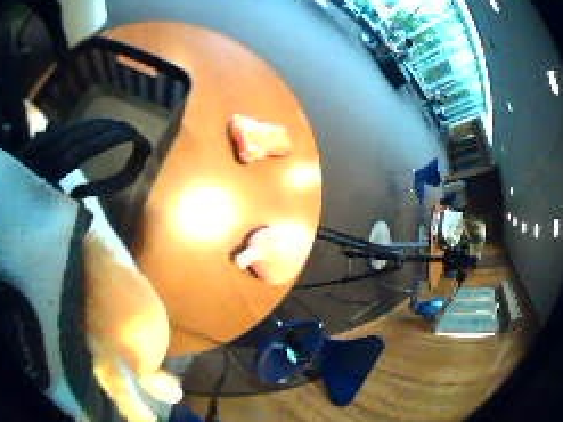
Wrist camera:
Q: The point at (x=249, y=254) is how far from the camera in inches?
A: 14
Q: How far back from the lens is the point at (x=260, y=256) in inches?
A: 15
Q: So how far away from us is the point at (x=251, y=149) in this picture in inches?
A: 16
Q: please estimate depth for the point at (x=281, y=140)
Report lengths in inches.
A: 18
